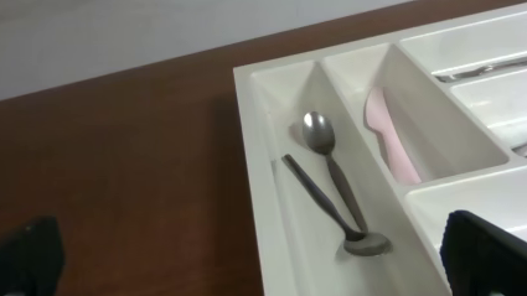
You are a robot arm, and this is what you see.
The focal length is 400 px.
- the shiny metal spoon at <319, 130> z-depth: 14.7 inches
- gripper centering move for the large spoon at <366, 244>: right: 3.0 inches; down: 5.5 inches
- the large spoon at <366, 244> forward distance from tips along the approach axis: 5.0 inches
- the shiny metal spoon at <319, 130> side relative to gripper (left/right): right
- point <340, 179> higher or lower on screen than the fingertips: higher
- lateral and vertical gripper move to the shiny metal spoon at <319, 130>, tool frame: right: 2.3 inches; down: 4.9 inches
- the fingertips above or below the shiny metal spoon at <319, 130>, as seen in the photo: below
